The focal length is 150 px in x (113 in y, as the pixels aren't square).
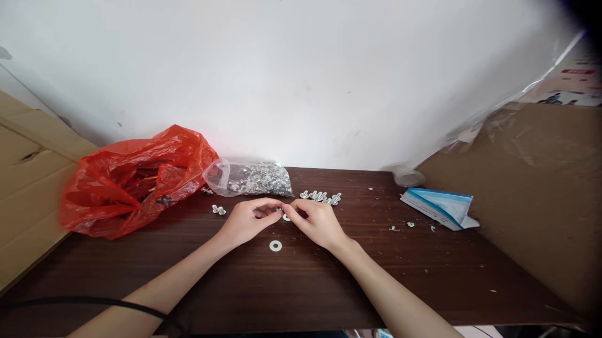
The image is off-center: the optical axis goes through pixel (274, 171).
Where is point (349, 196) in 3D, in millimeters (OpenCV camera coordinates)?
(191, 86, 386)

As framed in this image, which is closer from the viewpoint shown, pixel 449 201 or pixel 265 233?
pixel 265 233

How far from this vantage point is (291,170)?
460 millimetres

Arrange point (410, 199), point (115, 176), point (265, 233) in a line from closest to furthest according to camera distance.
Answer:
point (265, 233) < point (115, 176) < point (410, 199)

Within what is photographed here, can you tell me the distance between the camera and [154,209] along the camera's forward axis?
269 millimetres

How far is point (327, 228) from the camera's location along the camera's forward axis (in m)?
0.23

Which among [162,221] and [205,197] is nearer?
[162,221]

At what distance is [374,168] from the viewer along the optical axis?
48.1cm

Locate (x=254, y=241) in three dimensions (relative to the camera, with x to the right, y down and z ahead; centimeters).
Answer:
(-3.5, 16.6, 26.9)

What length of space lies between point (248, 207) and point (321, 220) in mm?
114

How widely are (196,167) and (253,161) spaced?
16.2cm

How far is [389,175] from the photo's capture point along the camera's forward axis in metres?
0.49

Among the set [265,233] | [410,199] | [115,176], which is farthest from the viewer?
[410,199]

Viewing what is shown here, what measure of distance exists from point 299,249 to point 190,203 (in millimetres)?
249

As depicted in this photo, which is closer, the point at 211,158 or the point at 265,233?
the point at 265,233

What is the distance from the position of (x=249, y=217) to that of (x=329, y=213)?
0.410 ft

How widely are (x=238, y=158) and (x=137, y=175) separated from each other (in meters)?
0.25

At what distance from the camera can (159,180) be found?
0.30 metres

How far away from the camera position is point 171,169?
1.061ft

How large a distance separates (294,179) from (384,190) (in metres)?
0.26

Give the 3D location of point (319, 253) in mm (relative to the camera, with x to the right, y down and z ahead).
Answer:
(77, 187, 260)

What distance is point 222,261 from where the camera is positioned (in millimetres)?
236

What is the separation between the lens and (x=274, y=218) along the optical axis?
248 mm
